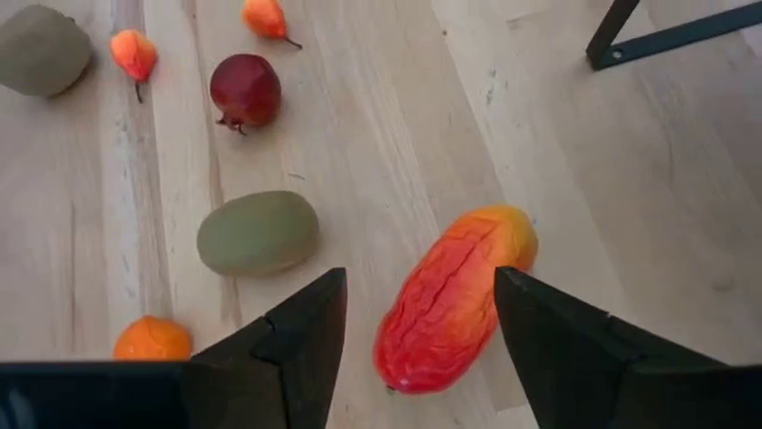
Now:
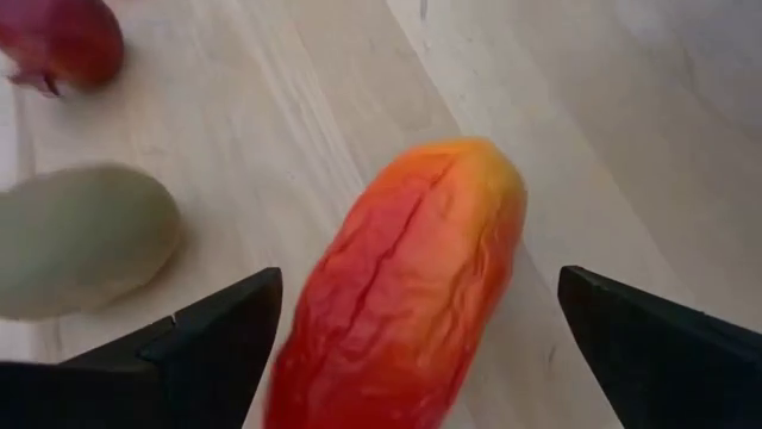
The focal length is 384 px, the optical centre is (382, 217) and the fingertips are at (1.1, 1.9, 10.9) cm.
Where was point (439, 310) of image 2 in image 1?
[477, 308]
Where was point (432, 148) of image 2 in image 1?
[484, 213]
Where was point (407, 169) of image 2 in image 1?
[468, 227]
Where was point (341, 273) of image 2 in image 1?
[426, 280]
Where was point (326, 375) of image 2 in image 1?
[415, 332]
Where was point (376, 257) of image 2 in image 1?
[446, 275]
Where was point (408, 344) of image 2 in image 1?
[459, 323]
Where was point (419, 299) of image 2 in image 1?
[468, 301]
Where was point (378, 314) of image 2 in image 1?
[445, 305]
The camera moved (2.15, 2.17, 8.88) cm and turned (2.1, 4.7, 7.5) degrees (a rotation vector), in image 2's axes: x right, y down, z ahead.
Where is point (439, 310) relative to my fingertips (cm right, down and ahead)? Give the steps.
In image 1: (477, 308)
Lens distortion: small
Corrected for the turn = (477, 308) rotated by (-2.1, -4.7, -7.5) degrees = (457, 310)
Shift in x = 457 - 439 = 18 px
Pixels from centre = 457 - 382 = 75 px
Depth = (focal length * move right - pixels from centre * move ahead) / shift = (384 * 2.15 - 75 * 8.88) / 18 = (825.6 - 666) / 18 = 159.6 / 18 = 8.9 cm
Right of the camera = (x - centre x) * depth / focal length = (439 - 382) * 8.9 / 384 = 1.3 cm
Down from the camera = (y - centre y) * depth / focal length = (310 - 217) * 8.9 / 384 = 2.2 cm
Offset = (right, down, depth) - fingertips = (1.3, 2.2, 8.9) - (1.1, 1.9, 10.9) = (0.2, 0.3, -2.0) cm
Between the fingers? yes
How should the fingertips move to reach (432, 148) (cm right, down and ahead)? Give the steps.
In image 1: (484, 213)
Lens distortion: small
Corrected for the turn = (484, 213) rotated by (-2.1, -4.7, -7.5) degrees = (451, 216)
Shift in y = 216 - 148 = 68 px
Pixels from centre = 216 - 217 = -1 px
Depth = (focal length * move down - pixels from centre * move ahead) / shift = (384 * 2.17 - (-1) * 8.88) / 68 = (833.28 - (-8.88)) / 68 = 842.16 / 68 = 12.4 cm
Right of the camera = (x - centre x) * depth / focal length = (432 - 382) * 12.4 / 384 = 1.6 cm
Down from the camera = (y - centre y) * depth / focal length = (148 - 217) * 12.4 / 384 = -2.2 cm
Offset = (right, down, depth) - fingertips = (1.6, -2.2, 12.4) - (1.1, 1.9, 10.9) = (0.5, -4.1, 1.5) cm
Between the fingers? no
